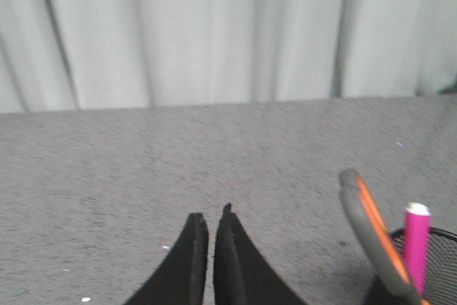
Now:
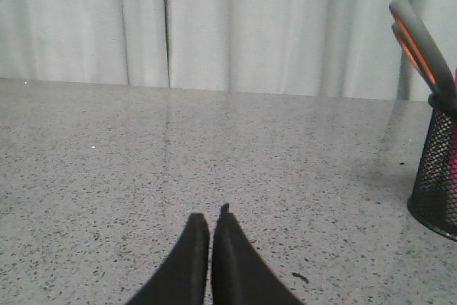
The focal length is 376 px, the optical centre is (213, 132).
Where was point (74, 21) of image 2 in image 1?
out of view
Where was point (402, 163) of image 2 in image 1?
[339, 237]
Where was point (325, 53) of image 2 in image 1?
[256, 53]
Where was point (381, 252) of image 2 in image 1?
out of view
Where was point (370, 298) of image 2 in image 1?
out of view
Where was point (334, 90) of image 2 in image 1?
[267, 88]
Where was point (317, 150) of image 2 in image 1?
[253, 227]
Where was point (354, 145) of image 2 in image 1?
[291, 208]
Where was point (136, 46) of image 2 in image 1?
[24, 66]
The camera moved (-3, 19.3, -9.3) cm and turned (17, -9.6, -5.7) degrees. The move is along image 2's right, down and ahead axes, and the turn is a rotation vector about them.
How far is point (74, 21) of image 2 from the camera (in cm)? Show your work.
In image 1: out of view, so can't triangulate
Depth ≈ 61.8 cm
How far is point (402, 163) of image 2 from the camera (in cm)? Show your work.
In image 1: (339, 237)
Lens distortion: small
Corrected for the turn = (339, 237) rotated by (-17, 9.6, 5.7) degrees = (421, 407)
Parallax in y = 407 − 163 = 244 px
Pixels from centre = 407 − 132 = 275 px
Depth = (focal length × move down − pixels from centre × move ahead) ÷ parallax = (376 × 19.3 − 275 × (-9.3)) ÷ 244 = (7256.8 − (-2557.5)) ÷ 244 = 9814.3 ÷ 244 = 40.2 cm
